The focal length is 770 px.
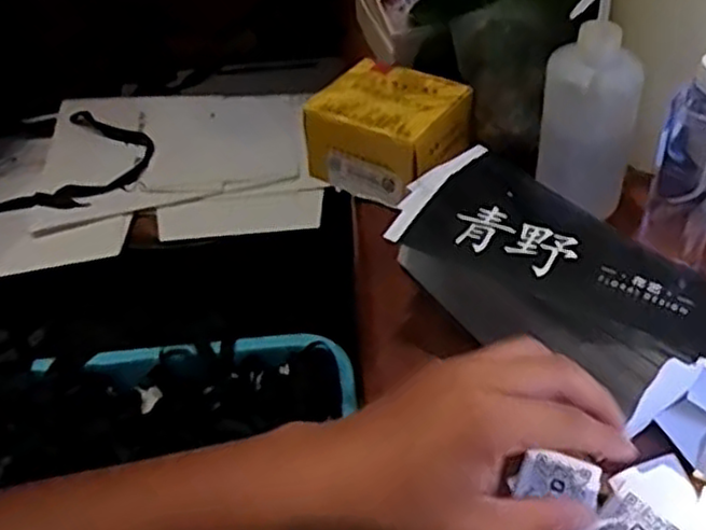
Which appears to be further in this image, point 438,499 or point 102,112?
point 102,112

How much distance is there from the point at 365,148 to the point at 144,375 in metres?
0.540

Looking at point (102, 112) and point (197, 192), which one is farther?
point (102, 112)

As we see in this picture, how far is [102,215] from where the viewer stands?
40.89 inches

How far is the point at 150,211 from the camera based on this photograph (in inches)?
40.92

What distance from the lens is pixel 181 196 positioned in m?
1.055

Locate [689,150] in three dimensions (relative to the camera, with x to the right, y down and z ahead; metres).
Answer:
(0.228, -0.078, 0.499)

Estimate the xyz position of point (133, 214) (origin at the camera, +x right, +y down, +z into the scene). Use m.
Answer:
(-0.283, -0.069, 1.032)

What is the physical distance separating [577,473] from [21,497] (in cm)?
30.6

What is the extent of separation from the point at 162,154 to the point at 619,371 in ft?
2.702

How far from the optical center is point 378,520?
38.0 cm

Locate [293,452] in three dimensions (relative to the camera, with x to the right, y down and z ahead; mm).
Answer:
(-28, 91, 398)

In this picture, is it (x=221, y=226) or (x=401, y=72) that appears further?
(x=221, y=226)

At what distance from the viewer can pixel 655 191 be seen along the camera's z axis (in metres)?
0.537

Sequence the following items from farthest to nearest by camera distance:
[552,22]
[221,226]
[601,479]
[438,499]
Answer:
[221,226]
[552,22]
[601,479]
[438,499]

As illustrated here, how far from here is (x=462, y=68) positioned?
672 mm

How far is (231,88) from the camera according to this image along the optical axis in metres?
1.200

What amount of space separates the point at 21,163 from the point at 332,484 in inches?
36.46

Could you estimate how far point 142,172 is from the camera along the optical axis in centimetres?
106.8

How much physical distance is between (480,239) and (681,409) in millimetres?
167

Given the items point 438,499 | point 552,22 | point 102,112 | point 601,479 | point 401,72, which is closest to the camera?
point 438,499

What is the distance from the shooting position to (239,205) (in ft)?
3.423

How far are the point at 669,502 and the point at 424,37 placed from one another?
47.4 cm
